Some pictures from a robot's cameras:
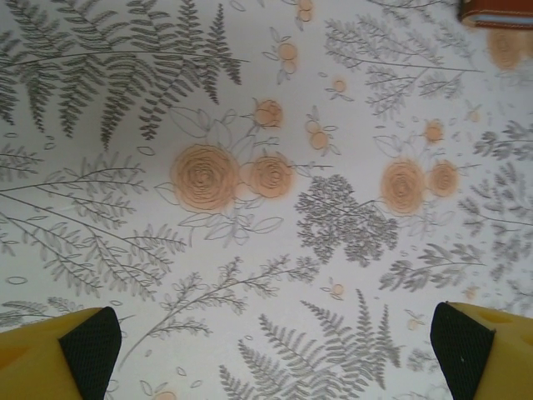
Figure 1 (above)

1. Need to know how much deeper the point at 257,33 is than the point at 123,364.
The point at 257,33 is farther from the camera than the point at 123,364 by 3.0 centimetres.
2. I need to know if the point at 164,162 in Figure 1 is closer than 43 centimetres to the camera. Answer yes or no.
yes
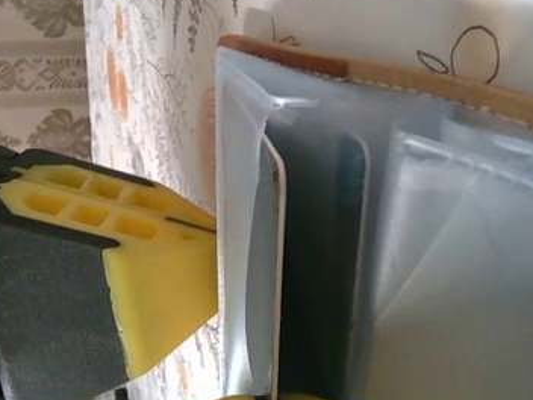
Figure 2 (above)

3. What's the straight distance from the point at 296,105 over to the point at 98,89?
A straight line from the point at 296,105 to the point at 98,89 would be 38.1 centimetres long.
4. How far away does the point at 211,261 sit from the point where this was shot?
Along the camera's viewing axis, the point at 211,261 is 15.0 centimetres out.
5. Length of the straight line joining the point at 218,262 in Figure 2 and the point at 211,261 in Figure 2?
In the real scene, the point at 218,262 in Figure 2 and the point at 211,261 in Figure 2 are separated by 0.9 centimetres, point to point.
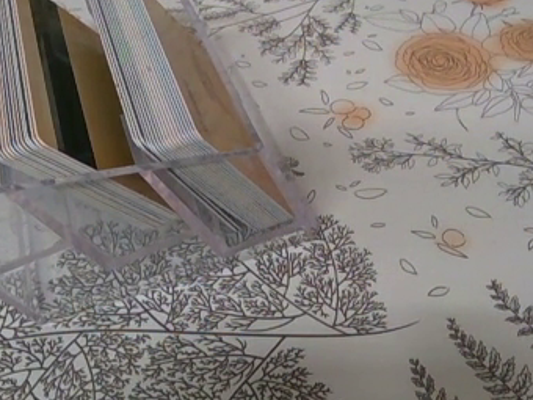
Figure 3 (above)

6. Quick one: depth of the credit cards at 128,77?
The credit cards at 128,77 lie at roughly 17.5 centimetres from the camera.
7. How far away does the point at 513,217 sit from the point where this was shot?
From the lens, the point at 513,217 is about 20.7 centimetres away.
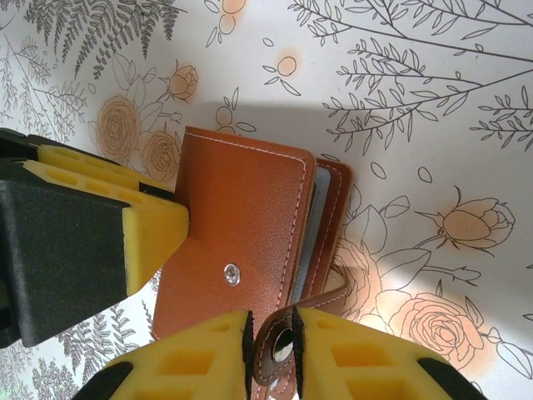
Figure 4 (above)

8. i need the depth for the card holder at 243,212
The card holder at 243,212 has a depth from the camera of 12.2 centimetres.
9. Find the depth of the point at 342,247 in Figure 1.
The point at 342,247 in Figure 1 sits 22.4 centimetres from the camera.
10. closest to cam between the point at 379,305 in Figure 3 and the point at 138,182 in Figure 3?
Comparing the point at 379,305 in Figure 3 with the point at 138,182 in Figure 3, the nearer to the camera is the point at 138,182 in Figure 3.
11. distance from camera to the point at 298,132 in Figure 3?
From the lens, the point at 298,132 in Figure 3 is about 23.7 centimetres away.
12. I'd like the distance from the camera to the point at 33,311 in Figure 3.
The camera is separated from the point at 33,311 in Figure 3 by 18.9 centimetres.
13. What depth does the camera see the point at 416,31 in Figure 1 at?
The distance from the camera to the point at 416,31 in Figure 1 is 25.1 centimetres.
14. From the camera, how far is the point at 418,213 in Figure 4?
The camera sees the point at 418,213 in Figure 4 at a depth of 11.2 centimetres.
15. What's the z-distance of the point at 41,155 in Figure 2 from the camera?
The distance between the lens and the point at 41,155 in Figure 2 is 17.3 centimetres.
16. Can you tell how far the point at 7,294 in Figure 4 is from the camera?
From the look of it, the point at 7,294 in Figure 4 is 10.4 centimetres from the camera.
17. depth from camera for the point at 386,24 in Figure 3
The depth of the point at 386,24 in Figure 3 is 27.9 centimetres.
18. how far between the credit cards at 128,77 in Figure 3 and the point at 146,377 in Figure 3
Going straight from the credit cards at 128,77 in Figure 3 to the point at 146,377 in Figure 3 covers 8.6 centimetres.
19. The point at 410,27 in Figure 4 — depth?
The point at 410,27 in Figure 4 sits 11.0 centimetres from the camera.
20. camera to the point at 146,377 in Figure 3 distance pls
The scene depth at the point at 146,377 in Figure 3 is 17.5 centimetres.
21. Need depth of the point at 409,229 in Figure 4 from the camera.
The point at 409,229 in Figure 4 appears at a camera distance of 11.4 centimetres.
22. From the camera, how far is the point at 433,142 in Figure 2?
The z-distance from the camera to the point at 433,142 in Figure 2 is 7.7 centimetres.
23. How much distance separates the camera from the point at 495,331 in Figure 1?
The distance between the lens and the point at 495,331 in Figure 1 is 7.1 centimetres.
